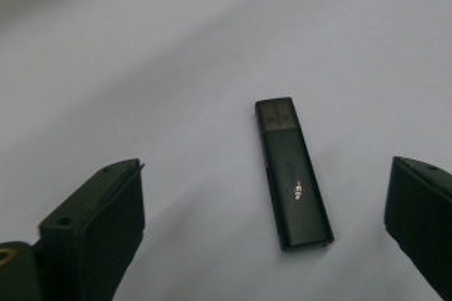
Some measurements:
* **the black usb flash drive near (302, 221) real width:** 16 mm
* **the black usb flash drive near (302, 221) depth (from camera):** 114 mm
